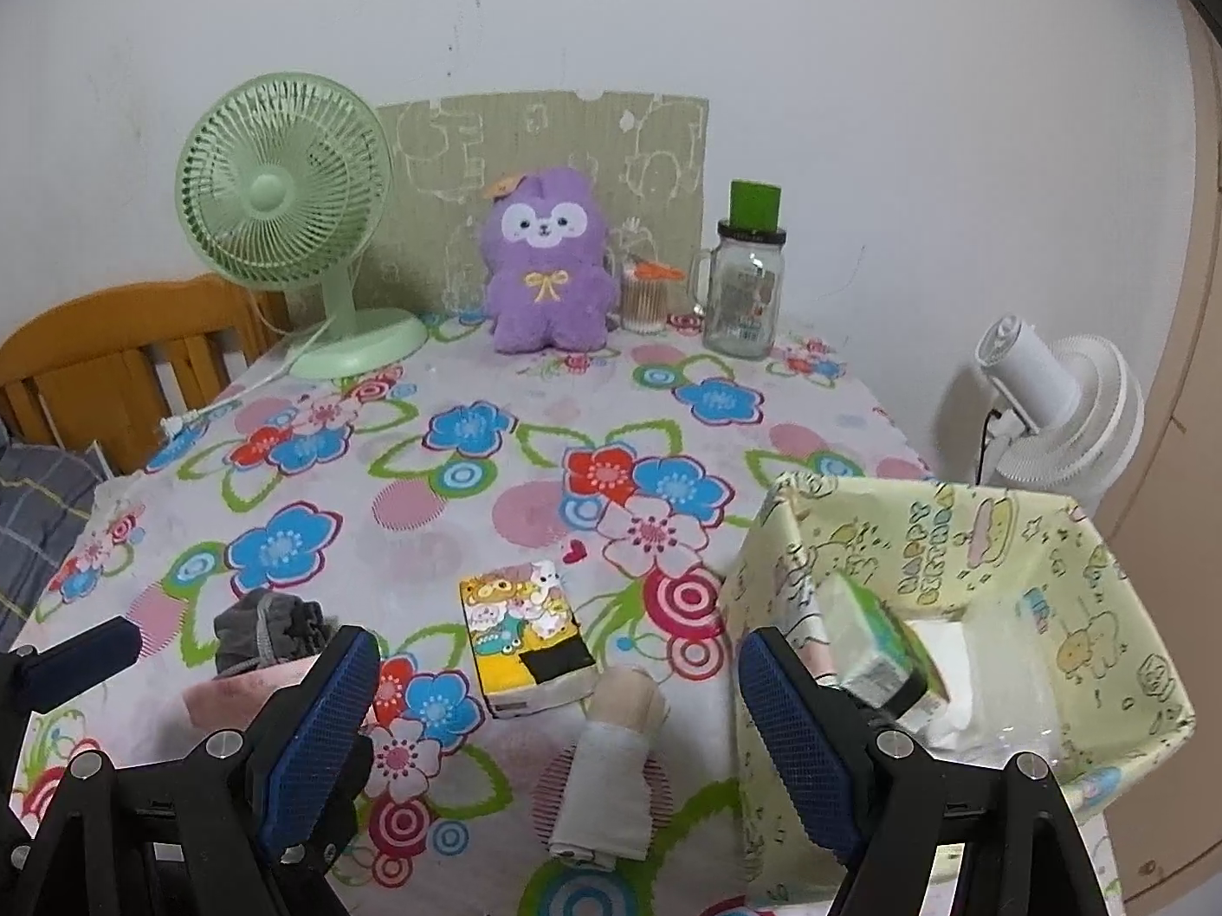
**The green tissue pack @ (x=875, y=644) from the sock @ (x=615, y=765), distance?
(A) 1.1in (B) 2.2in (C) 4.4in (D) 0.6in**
(C) 4.4in

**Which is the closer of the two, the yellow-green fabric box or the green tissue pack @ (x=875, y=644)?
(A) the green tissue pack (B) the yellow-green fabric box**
(A) the green tissue pack

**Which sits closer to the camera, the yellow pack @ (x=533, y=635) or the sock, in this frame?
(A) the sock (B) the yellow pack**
(A) the sock

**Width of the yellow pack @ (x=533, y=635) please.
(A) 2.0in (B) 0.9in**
(A) 2.0in

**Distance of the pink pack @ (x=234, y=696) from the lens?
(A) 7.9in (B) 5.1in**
(A) 7.9in

